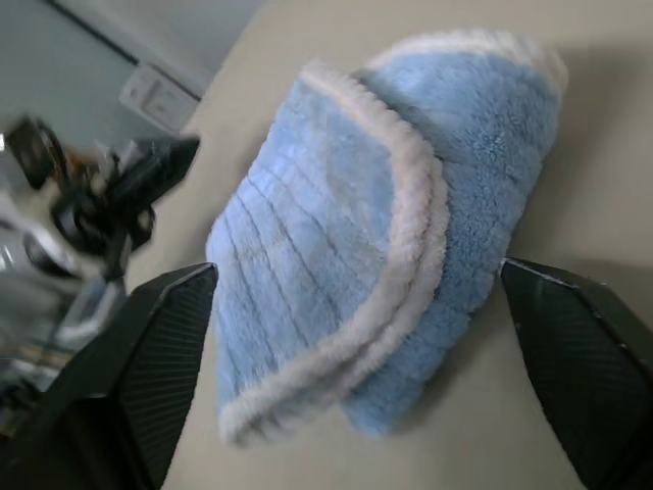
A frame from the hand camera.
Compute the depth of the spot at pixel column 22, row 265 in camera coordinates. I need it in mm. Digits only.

267

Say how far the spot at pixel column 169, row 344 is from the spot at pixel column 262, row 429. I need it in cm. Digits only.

6.0

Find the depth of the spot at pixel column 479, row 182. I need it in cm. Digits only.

9.9

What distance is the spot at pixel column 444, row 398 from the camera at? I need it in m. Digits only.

0.111

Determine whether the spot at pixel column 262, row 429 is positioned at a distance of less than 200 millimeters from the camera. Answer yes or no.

yes

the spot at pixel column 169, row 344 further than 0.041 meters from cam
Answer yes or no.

yes

